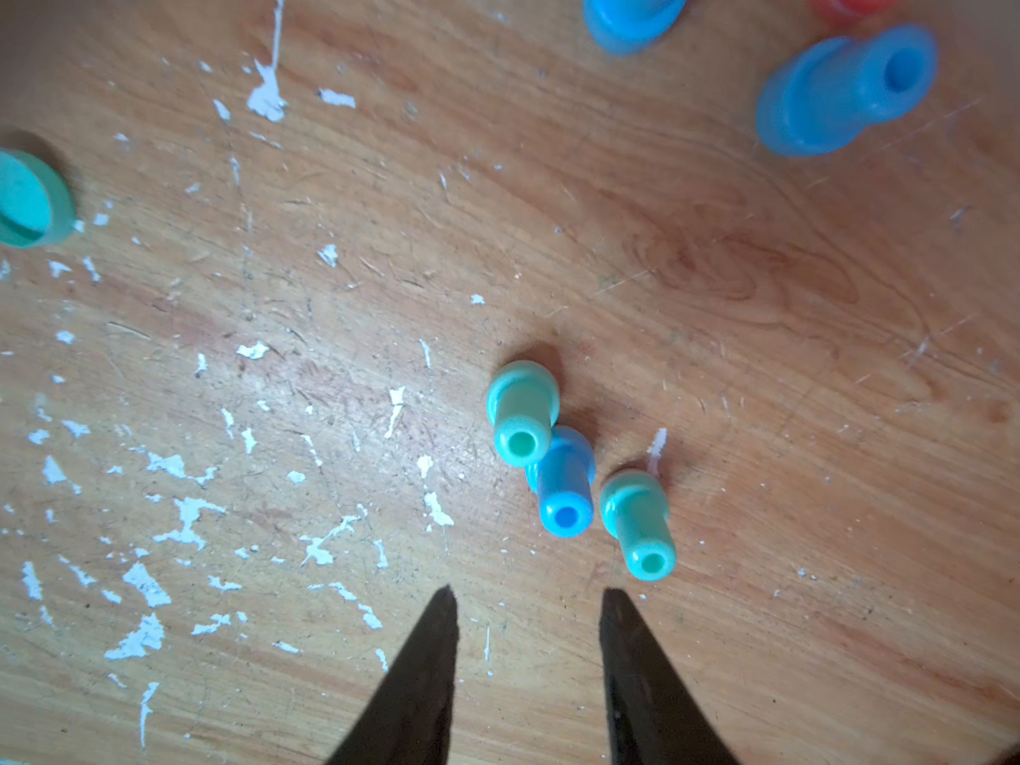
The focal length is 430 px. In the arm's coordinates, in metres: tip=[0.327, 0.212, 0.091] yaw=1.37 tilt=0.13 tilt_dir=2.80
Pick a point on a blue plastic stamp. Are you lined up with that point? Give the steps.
Blue plastic stamp: pixel (847, 86)
Going straight down, the gripper lands at: (531, 491)
Offset right in the picture ≈ 0.075 m
Offset up in the picture ≈ 0.105 m
Picture right, in the arm's axes = (cos(yaw), sin(yaw)) = (cos(1.37), sin(1.37)) = (0.199, 0.980)
Picture up, in the arm's axes = (-sin(yaw), cos(yaw)) = (-0.980, 0.199)
Move = offset right * picture right + offset up * picture up = 0.075 * (0.199, 0.980) + 0.105 * (-0.980, 0.199) = (-0.088, 0.094) m
Target = tip + move = (0.327, 0.212) + (-0.088, 0.094) = (0.239, 0.306) m
Length of the move = sqrt((-0.088)^2 + 0.094^2) = 0.129 m
Lined up (within 0.02 m)? 0.129 >= 0.02, so no
